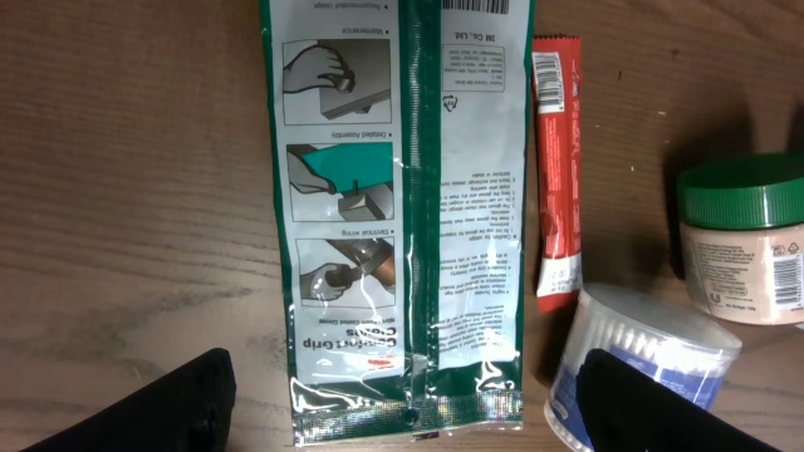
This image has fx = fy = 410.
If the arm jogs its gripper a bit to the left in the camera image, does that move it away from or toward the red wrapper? away from
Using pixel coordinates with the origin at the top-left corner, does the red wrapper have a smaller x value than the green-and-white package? no
